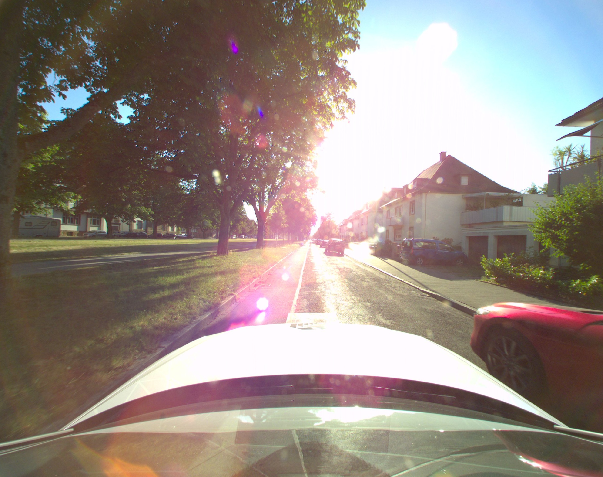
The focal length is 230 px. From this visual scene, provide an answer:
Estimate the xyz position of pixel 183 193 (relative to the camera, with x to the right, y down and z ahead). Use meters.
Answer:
(-9.08, -3.17, 16.79)

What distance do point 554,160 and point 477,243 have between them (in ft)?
28.2

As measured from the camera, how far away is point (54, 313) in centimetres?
365

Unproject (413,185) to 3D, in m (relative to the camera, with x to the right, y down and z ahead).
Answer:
(13.32, -6.33, 27.93)

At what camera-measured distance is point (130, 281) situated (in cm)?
589

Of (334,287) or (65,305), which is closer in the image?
(65,305)

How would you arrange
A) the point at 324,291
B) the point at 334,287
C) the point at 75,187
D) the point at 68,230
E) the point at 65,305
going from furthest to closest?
the point at 68,230, the point at 75,187, the point at 334,287, the point at 324,291, the point at 65,305

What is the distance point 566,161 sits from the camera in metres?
9.02

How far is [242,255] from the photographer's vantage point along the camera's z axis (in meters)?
15.5

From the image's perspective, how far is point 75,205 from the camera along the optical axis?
4184cm

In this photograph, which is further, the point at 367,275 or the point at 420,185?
the point at 420,185

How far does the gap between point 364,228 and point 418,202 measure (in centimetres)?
2379

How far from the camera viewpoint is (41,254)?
40.4 feet

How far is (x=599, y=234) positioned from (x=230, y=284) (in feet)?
34.4

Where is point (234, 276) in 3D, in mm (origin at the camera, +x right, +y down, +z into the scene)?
(-2507, 1377, 7943)

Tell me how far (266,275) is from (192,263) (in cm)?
351

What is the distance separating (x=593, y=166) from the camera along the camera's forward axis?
7.63 m

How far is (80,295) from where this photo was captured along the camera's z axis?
452cm

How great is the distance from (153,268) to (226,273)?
2.95 m

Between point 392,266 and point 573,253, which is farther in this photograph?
point 392,266

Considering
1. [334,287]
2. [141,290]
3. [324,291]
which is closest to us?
[141,290]

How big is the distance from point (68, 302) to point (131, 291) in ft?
3.59

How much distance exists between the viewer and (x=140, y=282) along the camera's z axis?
596cm
